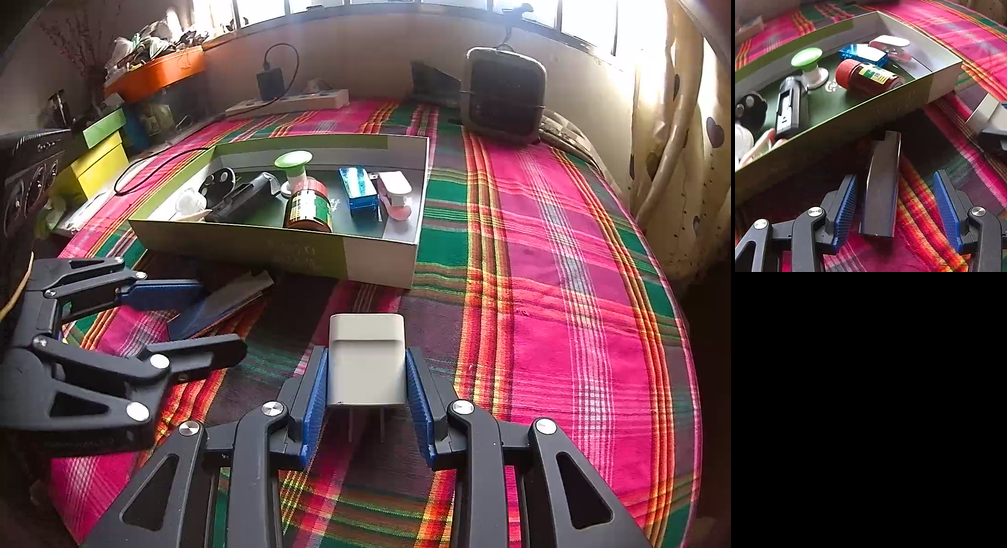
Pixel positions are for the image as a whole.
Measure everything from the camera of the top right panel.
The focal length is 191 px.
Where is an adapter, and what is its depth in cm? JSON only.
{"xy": [984, 112], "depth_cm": 13.0}
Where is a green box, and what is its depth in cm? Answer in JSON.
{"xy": [821, 138], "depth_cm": 11.5}
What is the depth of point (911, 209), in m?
0.114
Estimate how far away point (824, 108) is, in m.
0.163
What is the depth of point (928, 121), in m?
0.157
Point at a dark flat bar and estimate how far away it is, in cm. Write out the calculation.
Pixel: (881, 185)
Edge pixels: (866, 182), (897, 185)
Apparent span = sqrt((897 - 866)^2 + (185 - 182)^2) = 31 px
Physical span: about 2.0 cm
Depth = focal length * physical span / apparent span = 191 * 2.0 / 31 = 12.3 cm
